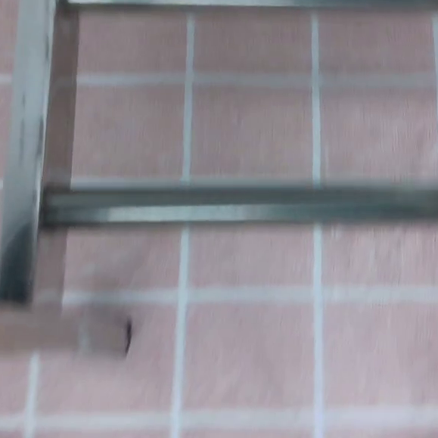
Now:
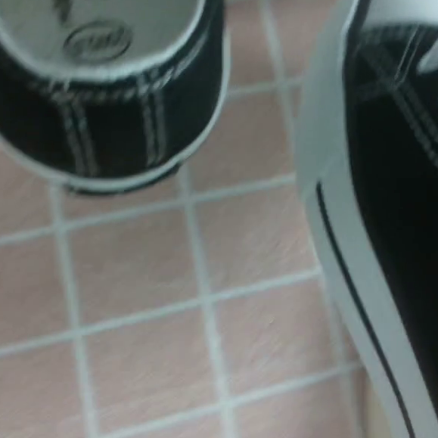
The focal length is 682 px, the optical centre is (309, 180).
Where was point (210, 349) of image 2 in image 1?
out of view
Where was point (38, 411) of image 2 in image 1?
out of view
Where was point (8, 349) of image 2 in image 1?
out of view
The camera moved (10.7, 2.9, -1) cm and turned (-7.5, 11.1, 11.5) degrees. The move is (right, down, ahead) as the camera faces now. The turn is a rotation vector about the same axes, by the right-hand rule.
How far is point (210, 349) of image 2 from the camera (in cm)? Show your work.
In image 1: out of view, so can't triangulate
Estimated depth ≈ 26.7 cm
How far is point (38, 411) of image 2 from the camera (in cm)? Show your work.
In image 1: out of view, so can't triangulate
Estimated depth ≈ 25.0 cm
